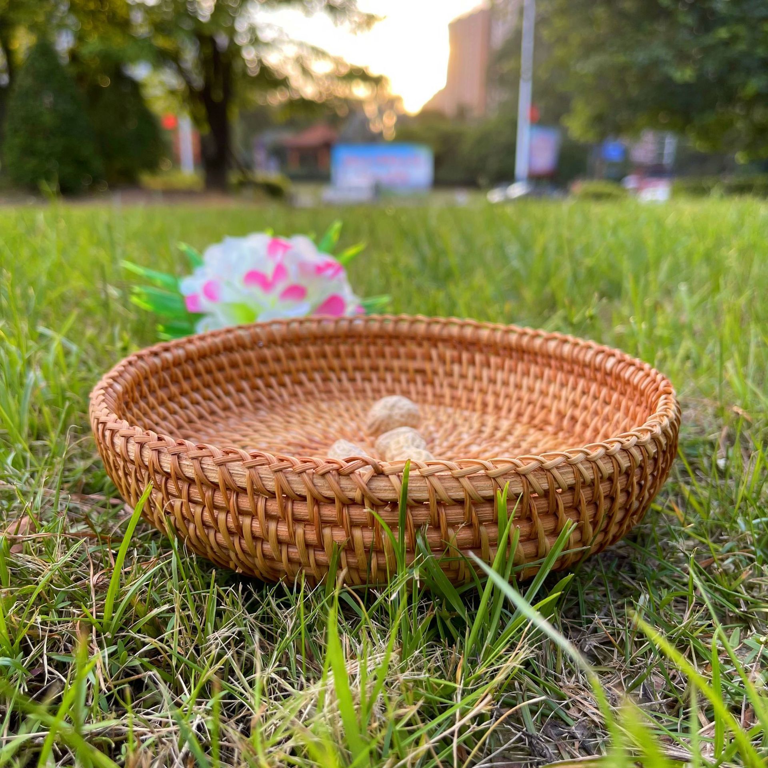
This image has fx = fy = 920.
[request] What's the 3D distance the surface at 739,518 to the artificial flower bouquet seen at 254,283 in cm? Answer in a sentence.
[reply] The surface at 739,518 and the artificial flower bouquet seen at 254,283 are 24.4 centimeters apart.
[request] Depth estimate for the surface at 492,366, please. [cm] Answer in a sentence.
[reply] As far as I can tell, the surface at 492,366 is 44.2 centimeters from the camera.
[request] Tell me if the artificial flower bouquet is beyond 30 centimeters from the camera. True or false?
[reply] true
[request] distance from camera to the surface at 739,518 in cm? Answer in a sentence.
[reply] Seen from the camera, the surface at 739,518 lies at a depth of 35.0 centimeters.
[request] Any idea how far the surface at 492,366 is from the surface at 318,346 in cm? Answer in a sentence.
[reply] As the crow flies, the surface at 492,366 to the surface at 318,346 is 8.5 centimeters.
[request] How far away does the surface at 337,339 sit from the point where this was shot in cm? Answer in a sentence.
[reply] The distance between the lens and the surface at 337,339 is 45.4 centimeters.
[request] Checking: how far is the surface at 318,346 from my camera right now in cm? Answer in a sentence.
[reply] The surface at 318,346 lies at roughly 45.1 centimeters from the camera.
